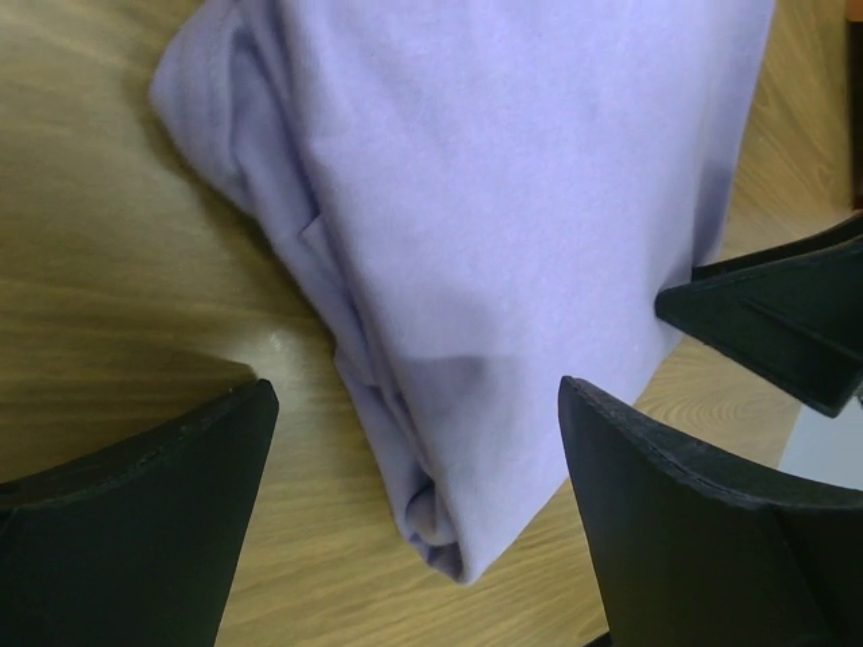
Left or right: which way must the jaws travel to line up with the purple cloth at pixel (480, 181)?
Answer: right
find the forward offset of the purple cloth at pixel (480, 181) from the fingertips along the gripper's axis
I need it in centimeters. A rough figure will do. Say it as you would aloud.
Answer: four centimetres
